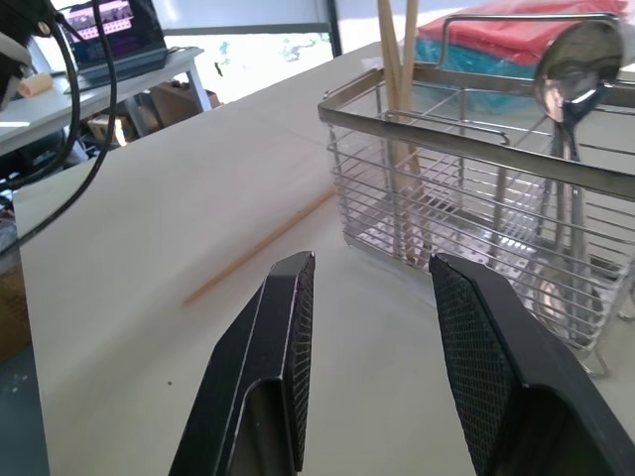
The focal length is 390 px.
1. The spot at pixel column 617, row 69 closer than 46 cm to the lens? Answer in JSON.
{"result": true}
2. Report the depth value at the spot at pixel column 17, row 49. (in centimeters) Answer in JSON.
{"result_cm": 25.8}
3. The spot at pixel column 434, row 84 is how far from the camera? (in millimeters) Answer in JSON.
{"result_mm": 269}
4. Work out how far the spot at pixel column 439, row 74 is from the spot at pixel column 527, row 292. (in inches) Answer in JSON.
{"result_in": 6.2}
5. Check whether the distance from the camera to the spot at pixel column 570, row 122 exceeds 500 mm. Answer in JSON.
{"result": false}
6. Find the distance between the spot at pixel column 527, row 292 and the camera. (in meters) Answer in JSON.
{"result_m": 0.262}
